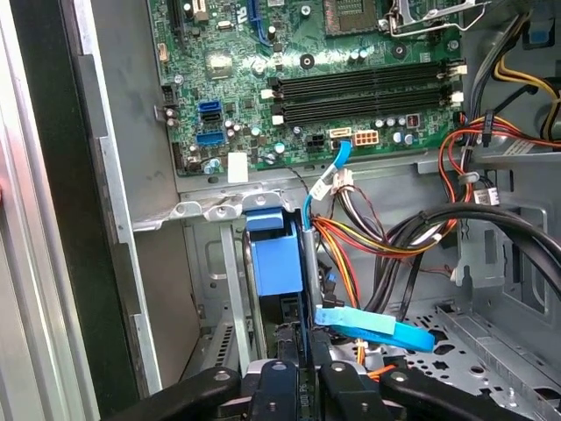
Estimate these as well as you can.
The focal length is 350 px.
Straight-line distance, the surface at (63, 312) to the disk at pixel (270, 258)?
~273 millimetres
Straight-line distance, the surface at (231, 396) to the surface at (57, 323)?
~306 millimetres
Straight-line distance, the surface at (432, 140) to the surface at (402, 53)?
~76 millimetres
Straight-line distance, the surface at (543, 270) to the surface at (301, 160)?
~181 millimetres
distance from camera to the disk at pixel (270, 258)?
~159 millimetres
What depth does the camera see the surface at (63, 312) at?
~328 millimetres
Which one's nearer, the surface at (57, 323) or the surface at (231, 396)?
the surface at (231, 396)
Looking at this photo, what's the depth of the surface at (402, 53)?
~281 millimetres
